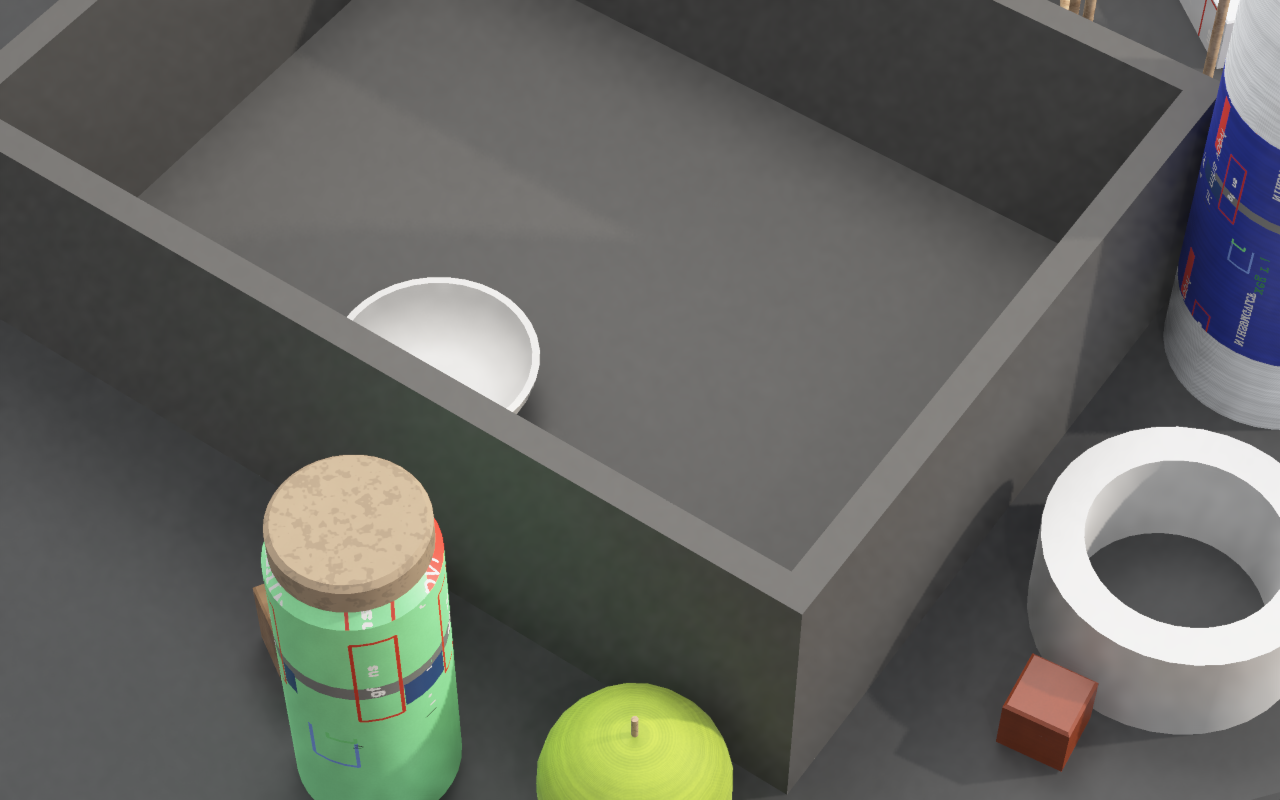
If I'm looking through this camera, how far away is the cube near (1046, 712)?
104.7 cm.
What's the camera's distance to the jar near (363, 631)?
94.2 cm.
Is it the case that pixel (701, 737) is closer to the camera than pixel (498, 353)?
Yes.
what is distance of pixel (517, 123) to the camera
125.8 cm.
